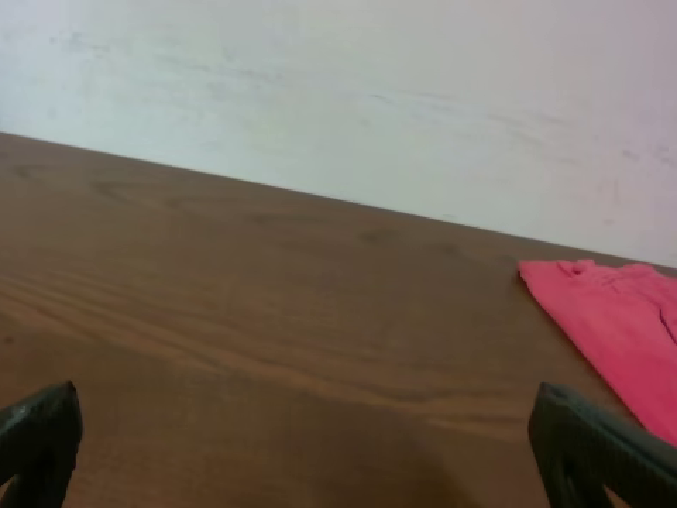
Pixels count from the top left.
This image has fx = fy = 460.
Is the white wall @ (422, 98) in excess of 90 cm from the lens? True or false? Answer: false
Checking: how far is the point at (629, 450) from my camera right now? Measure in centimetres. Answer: 7.2 cm
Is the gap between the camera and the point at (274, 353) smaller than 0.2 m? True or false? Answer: false
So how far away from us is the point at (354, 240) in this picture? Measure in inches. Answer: 20.6 in
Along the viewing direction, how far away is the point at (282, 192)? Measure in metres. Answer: 0.605 m
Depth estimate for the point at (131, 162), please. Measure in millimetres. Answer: 602 mm
